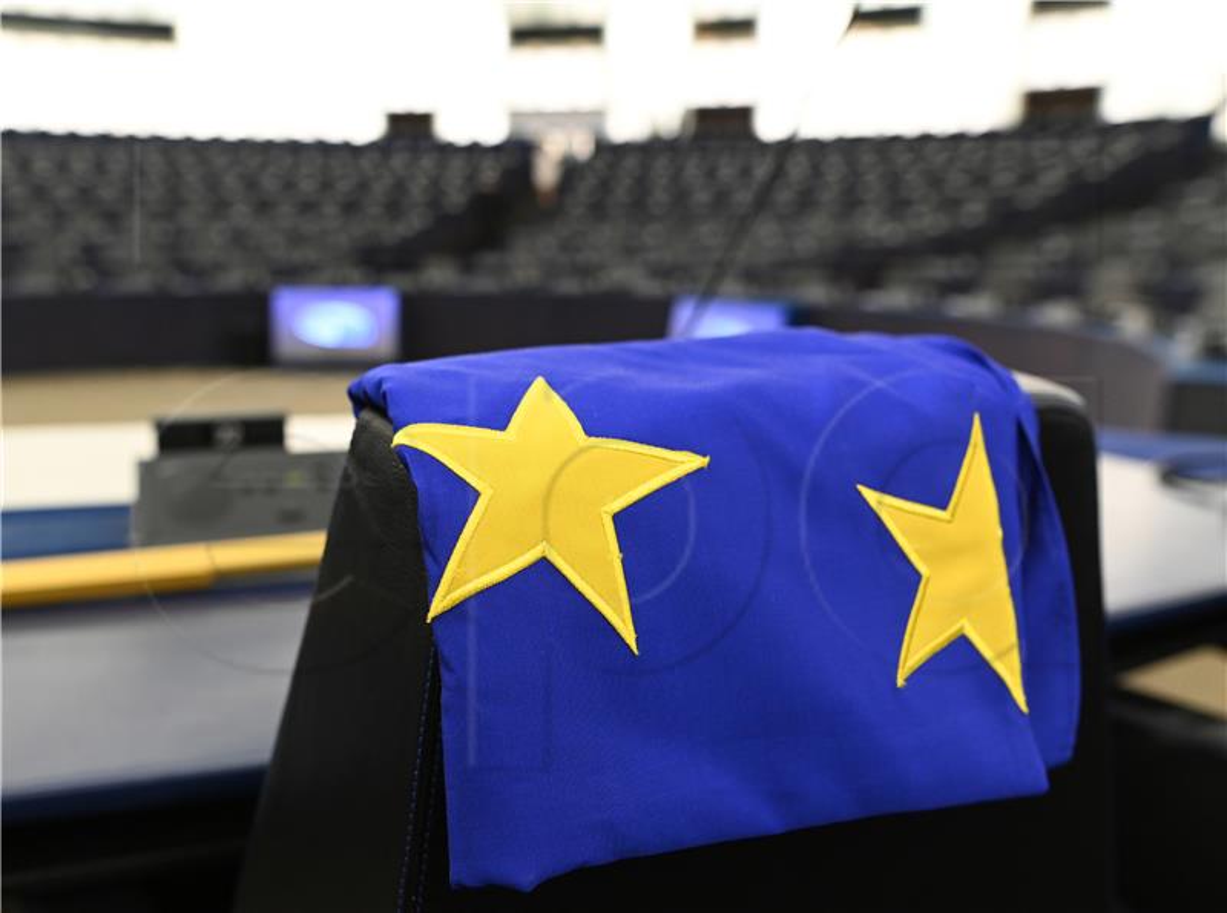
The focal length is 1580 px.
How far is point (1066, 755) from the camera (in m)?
1.077
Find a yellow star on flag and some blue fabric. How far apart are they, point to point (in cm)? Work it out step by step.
Yellow star on flag: at (546, 500), depth ≈ 95.1 cm
Blue fabric: at (738, 606), depth ≈ 97.6 cm
Gap in the image plane ≈ 13.4 cm
Depth gap = 97.6 - 95.1 = 2.5 cm
Distance = sqrt(gap in the image plane^2 + depth gap^2) = sqrt(13.4^2 + 2.5^2) = 13.6 cm
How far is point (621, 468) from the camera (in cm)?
96.4
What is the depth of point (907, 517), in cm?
103.3
